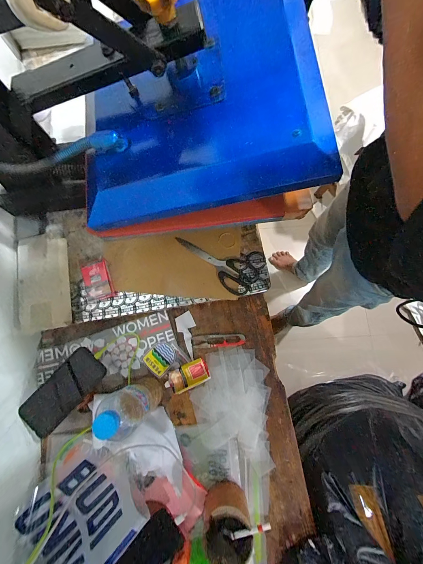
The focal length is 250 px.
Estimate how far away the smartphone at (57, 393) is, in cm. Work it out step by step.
Edge pixels: (28, 426), (96, 358)
Physical span across the view ≈ 19.8 cm
Span in pixels = √((96 - 28)² + (426 - 358)²) = 96 px
Distance from the camera = focal length · physical span / span in pixels = 250 · 19.8 / 96 = 51.6 cm
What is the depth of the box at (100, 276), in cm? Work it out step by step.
Edge pixels: (92, 262), (103, 299)
Physical span across the view ≈ 8.3 cm
Span in pixels = √((103 - 92)² + (299 - 262)²) = 39 px
Distance from the camera = focal length · physical span / span in pixels = 250 · 8.3 / 39 = 53.2 cm
